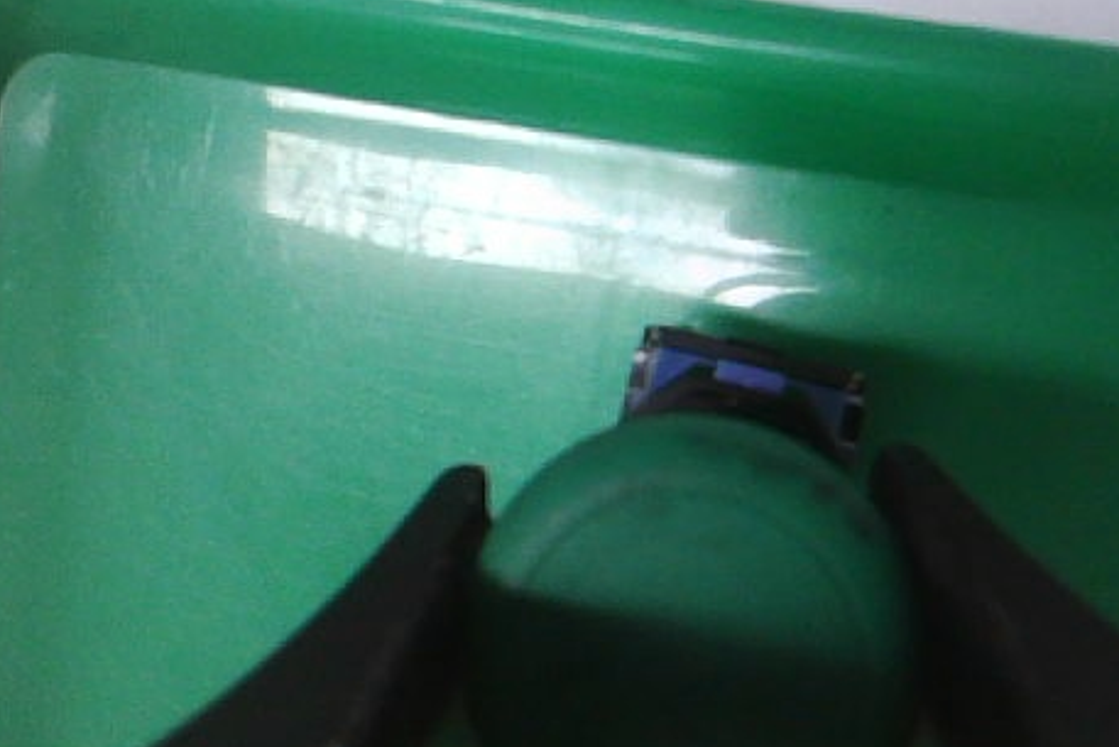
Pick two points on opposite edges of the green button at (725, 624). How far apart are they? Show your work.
True size ~ 3.5 cm
Edge pixels: (473, 624), (914, 624)
Size in the image = 914 - 473 = 441 px
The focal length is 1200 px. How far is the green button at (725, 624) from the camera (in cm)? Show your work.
Depth = focal length * true size / size in the image = 1200 * 3.5 / 441 = 9.5 cm
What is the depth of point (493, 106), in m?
0.181
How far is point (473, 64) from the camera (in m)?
0.169
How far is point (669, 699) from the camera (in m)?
0.098
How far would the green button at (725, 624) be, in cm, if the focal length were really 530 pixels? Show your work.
Depth = focal length * true size / size in the image = 530 * 3.5 / 441 = 4.2 cm
